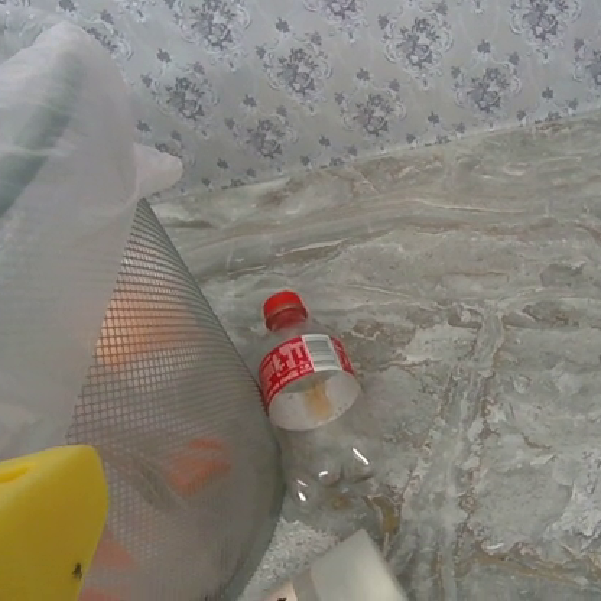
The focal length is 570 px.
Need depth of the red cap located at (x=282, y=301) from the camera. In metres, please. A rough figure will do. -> 0.42 m
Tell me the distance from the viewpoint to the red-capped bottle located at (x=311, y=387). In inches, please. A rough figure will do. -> 14 in
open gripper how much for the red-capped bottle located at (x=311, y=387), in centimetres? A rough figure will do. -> 6 cm
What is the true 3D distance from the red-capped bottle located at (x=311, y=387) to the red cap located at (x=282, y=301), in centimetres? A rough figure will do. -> 8 cm
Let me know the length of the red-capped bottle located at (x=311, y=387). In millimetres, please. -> 146 mm
